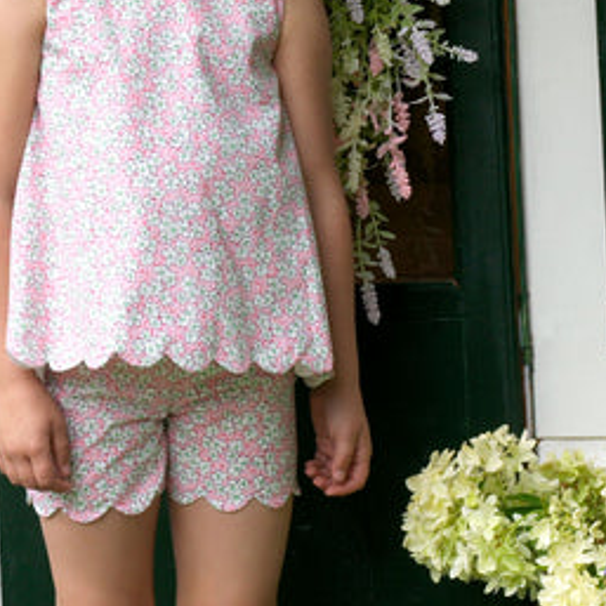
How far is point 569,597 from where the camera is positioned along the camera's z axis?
298 centimetres

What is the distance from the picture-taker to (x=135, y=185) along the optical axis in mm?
2832

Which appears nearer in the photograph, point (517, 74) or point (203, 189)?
point (203, 189)

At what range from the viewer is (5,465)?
2.91 meters

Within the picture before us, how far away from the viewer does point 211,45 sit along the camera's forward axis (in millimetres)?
2909

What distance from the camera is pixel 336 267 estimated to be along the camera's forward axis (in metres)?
3.05

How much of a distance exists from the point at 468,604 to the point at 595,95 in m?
0.83

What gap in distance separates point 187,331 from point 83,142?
0.31m

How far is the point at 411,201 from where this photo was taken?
3.41 meters

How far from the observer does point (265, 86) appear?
296 centimetres

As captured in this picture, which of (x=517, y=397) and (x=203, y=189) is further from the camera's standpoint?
(x=517, y=397)

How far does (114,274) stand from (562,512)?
0.80 metres

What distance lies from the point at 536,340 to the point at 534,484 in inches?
11.9

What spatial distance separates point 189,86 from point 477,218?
0.67 meters

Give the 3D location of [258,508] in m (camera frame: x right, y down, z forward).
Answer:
(-0.06, 0.29, 2.98)

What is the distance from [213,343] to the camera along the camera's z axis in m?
2.81

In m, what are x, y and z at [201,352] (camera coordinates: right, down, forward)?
(-0.13, 0.07, 2.80)

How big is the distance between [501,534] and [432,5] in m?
0.84

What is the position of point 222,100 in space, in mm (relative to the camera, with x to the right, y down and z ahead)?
(-110, -278, 2901)

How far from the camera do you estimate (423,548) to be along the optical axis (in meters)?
3.20
